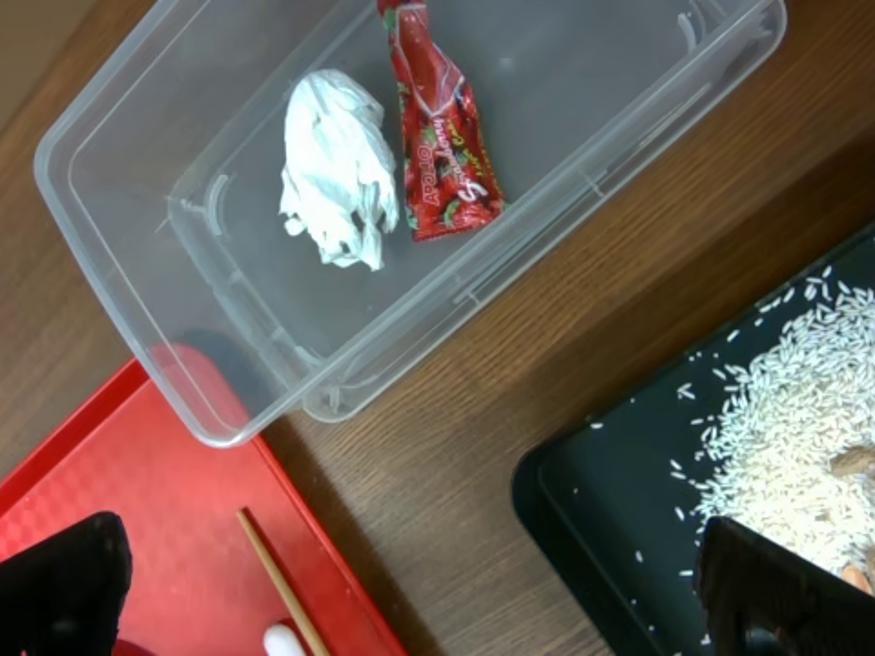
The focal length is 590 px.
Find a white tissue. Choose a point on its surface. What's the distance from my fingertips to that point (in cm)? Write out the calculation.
Where the fingertips would meet: pixel (410, 543), depth ≈ 9.5 cm
White tissue: pixel (338, 163), depth ≈ 31.7 cm
Forward = object depth - fingertip depth = 31.7 - 9.5 = 22.2 cm
Right of the fingertips ≈ -3.9 cm
Down from the fingertips ≈ -12.2 cm
Straight-line distance = √(forward² + right² + down²) = √(22.2² + (-3.9)² + (-12.2)²) = 25.6 cm
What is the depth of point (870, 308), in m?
0.269
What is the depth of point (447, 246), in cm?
32.8
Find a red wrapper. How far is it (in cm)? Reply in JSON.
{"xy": [451, 184], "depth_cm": 30.7}
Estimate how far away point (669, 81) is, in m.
0.214
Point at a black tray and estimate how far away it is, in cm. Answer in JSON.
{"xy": [597, 491], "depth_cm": 30.6}
